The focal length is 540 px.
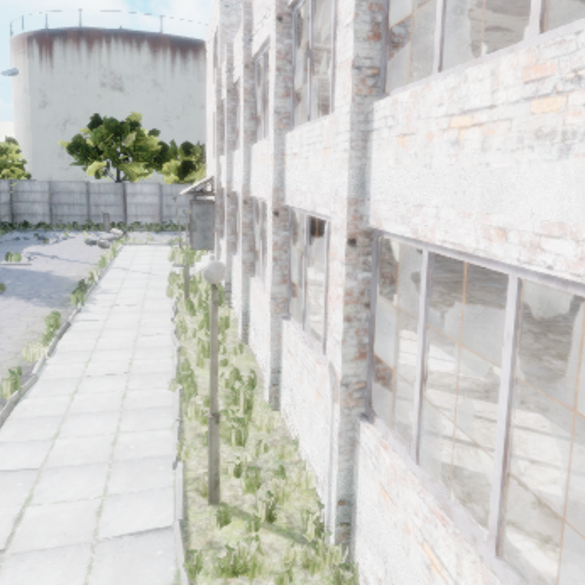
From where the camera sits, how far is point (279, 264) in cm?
1044

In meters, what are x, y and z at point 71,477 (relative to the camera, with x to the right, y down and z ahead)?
(-3.30, 2.76, 8.64)

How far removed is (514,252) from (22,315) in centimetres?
1771

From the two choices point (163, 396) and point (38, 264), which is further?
point (38, 264)

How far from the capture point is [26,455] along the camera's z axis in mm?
9230

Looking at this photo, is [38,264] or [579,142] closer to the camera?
[579,142]

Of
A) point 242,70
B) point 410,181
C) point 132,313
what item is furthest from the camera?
point 132,313

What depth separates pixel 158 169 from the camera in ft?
165

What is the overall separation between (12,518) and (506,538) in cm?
620

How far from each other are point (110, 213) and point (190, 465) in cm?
4143

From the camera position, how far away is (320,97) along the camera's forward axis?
21706 mm

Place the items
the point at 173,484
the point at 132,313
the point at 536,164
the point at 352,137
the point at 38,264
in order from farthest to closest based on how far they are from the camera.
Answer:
1. the point at 38,264
2. the point at 132,313
3. the point at 173,484
4. the point at 352,137
5. the point at 536,164

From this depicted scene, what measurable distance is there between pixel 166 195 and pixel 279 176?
3947 cm

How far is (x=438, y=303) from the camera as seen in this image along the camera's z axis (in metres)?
15.2

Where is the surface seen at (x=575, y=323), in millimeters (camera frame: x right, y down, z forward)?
(7144, 756, 13203)

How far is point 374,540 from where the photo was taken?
19.3 ft

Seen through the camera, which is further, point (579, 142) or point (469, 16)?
point (469, 16)

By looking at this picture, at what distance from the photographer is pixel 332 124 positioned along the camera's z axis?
6.95 meters

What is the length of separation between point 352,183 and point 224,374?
7.19m

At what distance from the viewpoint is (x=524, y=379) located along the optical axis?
30.9 feet

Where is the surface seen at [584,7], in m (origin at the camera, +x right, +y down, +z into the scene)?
(5.45, -5.32, 9.41)

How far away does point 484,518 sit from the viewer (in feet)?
18.4

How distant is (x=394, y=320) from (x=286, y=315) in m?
4.64
